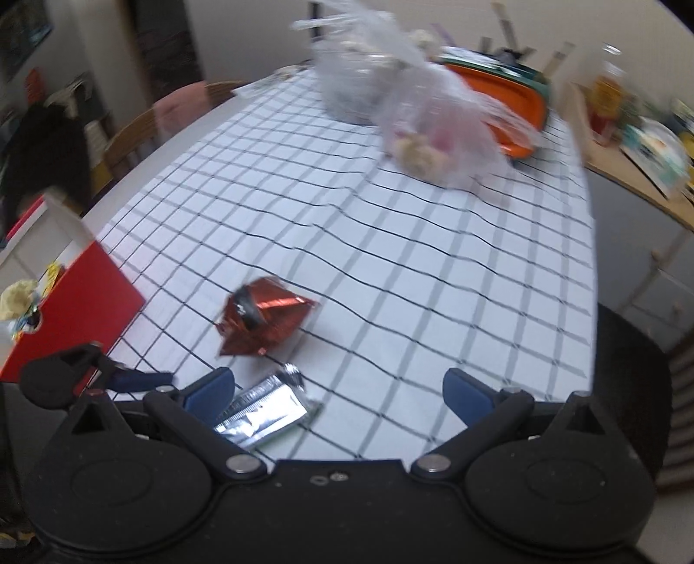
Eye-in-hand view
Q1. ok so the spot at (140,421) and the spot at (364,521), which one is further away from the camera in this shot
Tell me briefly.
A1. The spot at (140,421) is the more distant one.

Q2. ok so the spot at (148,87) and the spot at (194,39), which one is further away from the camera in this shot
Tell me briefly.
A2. The spot at (148,87) is the more distant one.

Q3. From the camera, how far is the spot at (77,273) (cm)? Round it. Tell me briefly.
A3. It's roughly 23 centimetres from the lens.

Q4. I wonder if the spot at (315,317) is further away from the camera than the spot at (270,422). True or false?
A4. True

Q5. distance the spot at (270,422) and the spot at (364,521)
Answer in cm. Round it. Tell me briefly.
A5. Straight line: 21 centimetres.

